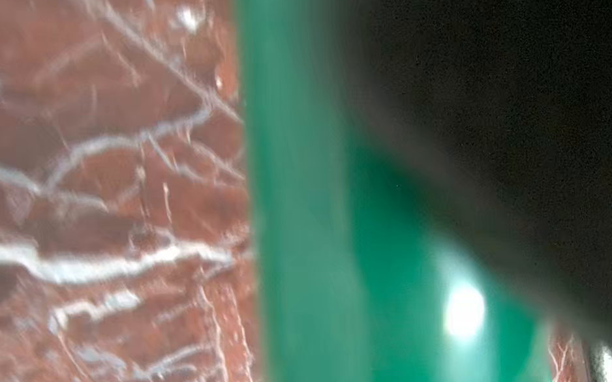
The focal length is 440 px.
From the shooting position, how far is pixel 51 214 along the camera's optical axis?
0.233 m

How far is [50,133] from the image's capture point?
0.788 ft

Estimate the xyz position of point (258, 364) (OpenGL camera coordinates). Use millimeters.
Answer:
(-23, -84, -228)

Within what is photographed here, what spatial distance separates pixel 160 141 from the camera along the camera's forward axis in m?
0.245

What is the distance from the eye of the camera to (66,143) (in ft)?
0.788

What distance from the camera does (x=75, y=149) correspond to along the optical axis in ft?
0.788

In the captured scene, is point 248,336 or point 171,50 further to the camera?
point 171,50

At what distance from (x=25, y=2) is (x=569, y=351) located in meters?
0.343

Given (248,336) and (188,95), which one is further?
(188,95)

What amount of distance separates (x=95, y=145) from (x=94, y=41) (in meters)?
0.047

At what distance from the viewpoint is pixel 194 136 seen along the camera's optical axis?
0.813ft

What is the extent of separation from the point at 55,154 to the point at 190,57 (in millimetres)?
76

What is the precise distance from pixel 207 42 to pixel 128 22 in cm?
3.6

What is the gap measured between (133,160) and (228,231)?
2.08 inches

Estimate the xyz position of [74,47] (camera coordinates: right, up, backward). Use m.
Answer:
(-0.103, 0.060, -0.250)

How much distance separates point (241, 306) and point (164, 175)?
0.233ft

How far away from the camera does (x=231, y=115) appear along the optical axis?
0.826 ft

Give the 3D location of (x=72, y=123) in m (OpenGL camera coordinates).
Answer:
(-0.103, 0.026, -0.242)

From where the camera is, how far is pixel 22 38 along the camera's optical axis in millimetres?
247

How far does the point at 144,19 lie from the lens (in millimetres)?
256

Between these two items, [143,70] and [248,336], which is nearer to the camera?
[248,336]
